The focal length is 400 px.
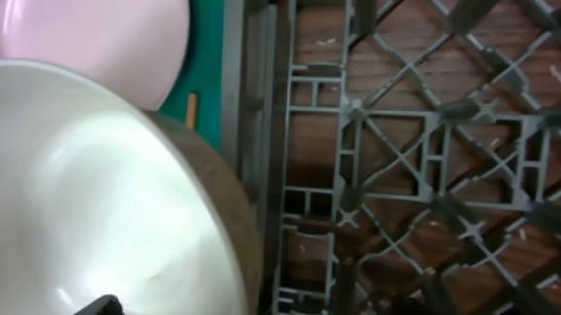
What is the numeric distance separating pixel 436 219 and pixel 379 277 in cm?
5.4

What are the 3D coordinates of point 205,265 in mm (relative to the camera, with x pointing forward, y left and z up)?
(132, 25, -37)

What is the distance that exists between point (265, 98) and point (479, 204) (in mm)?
142

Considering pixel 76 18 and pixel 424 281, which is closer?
pixel 424 281

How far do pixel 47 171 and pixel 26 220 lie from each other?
22mm

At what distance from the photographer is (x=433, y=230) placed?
0.255m

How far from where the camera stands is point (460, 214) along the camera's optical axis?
0.778 ft

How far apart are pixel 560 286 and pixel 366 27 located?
0.635 feet

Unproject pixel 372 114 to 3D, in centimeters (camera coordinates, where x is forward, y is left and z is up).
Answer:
(25.0, -5.6, 2.7)

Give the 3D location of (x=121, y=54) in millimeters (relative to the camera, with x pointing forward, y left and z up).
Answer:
(294, 120, 78)

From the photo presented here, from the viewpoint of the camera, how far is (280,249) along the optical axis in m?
0.269

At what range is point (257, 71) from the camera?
0.210 metres

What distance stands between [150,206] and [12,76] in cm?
5.9

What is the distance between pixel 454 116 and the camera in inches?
9.36

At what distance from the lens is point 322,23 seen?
26.4 cm

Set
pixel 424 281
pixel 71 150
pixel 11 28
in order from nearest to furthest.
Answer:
pixel 71 150 → pixel 424 281 → pixel 11 28

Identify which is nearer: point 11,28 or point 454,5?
point 454,5

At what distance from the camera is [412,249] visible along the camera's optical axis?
0.259 meters

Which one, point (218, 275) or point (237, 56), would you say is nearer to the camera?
point (218, 275)

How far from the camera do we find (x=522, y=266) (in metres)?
0.247

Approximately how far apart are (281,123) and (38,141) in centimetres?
14.9

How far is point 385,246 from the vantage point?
25.8 cm

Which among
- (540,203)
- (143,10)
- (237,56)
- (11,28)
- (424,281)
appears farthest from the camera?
(11,28)
